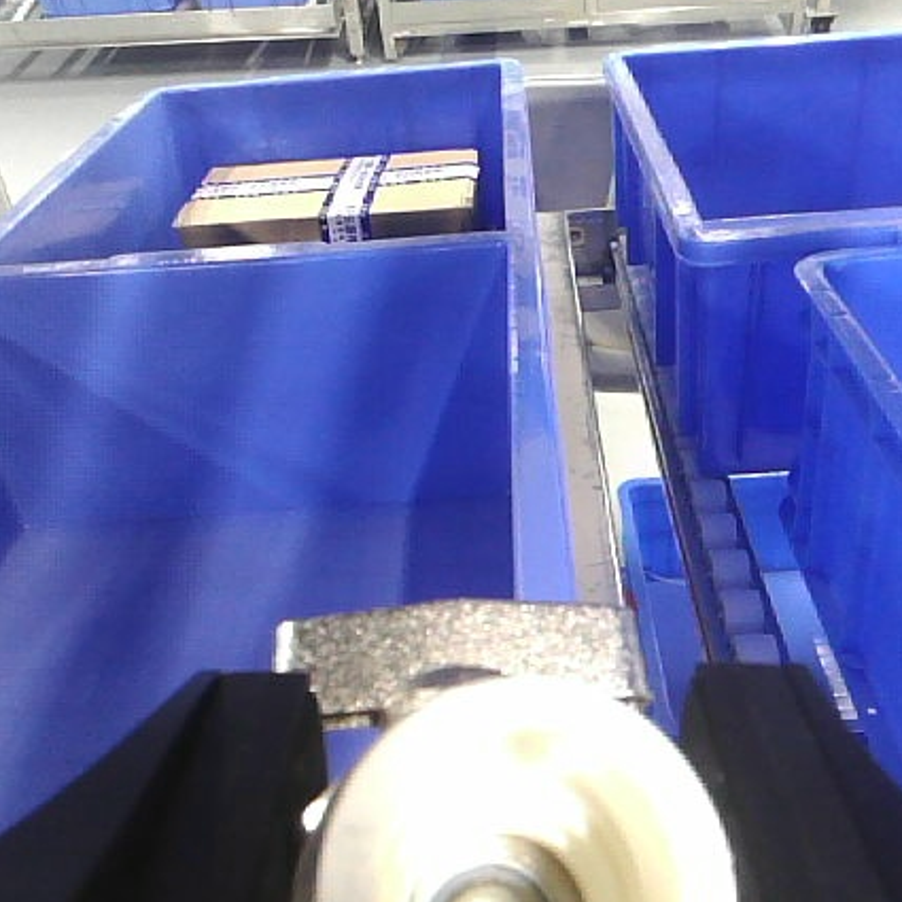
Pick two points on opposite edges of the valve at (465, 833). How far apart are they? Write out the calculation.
Physical size ≈ 3.5 cm
Edges: (310, 833), (724, 833)
Size in pixels = 724 - 310 = 414 px
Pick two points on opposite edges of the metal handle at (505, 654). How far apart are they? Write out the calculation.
Physical size ≈ 3.5 cm
Edges: (304, 672), (636, 643)
Size in pixels = sqrt((636 - 304)^2 + (672 - 643)^2) = 333 px
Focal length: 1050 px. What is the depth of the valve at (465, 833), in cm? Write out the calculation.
Depth = focal length * physical size / size in pixels = 1050 * 3.5 / 414 = 8.9 cm
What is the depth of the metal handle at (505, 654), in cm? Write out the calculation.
Depth = focal length * physical size / size in pixels = 1050 * 3.5 / 333 = 11.0 cm
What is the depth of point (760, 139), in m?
0.963
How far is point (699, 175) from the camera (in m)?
0.986
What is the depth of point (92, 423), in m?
0.607
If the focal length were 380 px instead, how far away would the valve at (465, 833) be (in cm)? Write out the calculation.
Depth = focal length * physical size / size in pixels = 380 * 3.5 / 414 = 3.2 cm
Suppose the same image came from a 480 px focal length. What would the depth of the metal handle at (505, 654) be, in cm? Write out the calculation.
Depth = focal length * physical size / size in pixels = 480 * 3.5 / 333 = 5.0 cm
